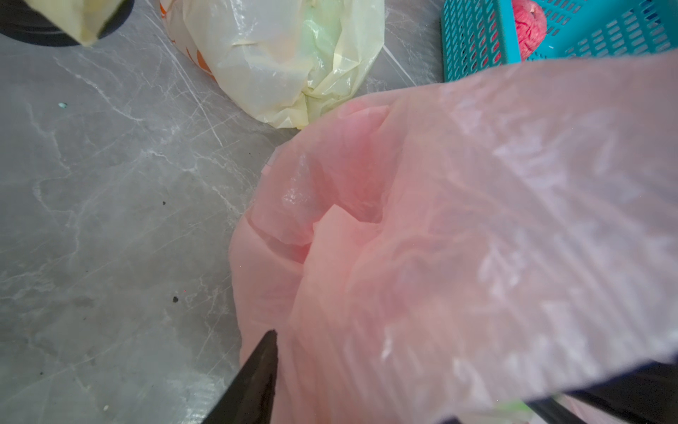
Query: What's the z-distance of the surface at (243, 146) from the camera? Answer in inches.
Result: Somewhere near 8 inches.
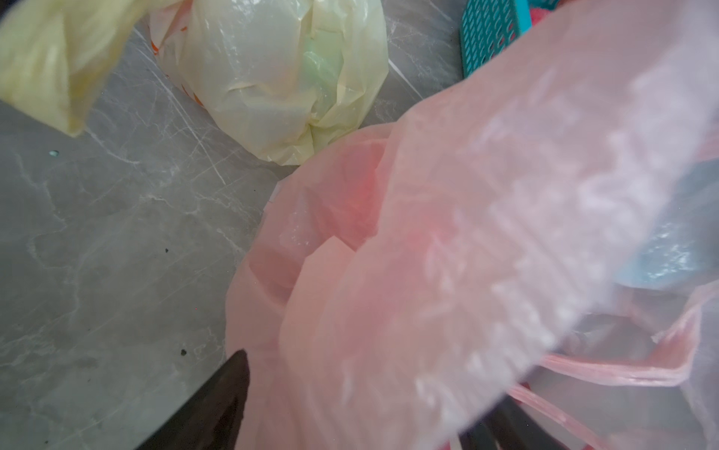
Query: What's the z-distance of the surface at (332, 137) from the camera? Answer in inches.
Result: Somewhere near 8 inches.
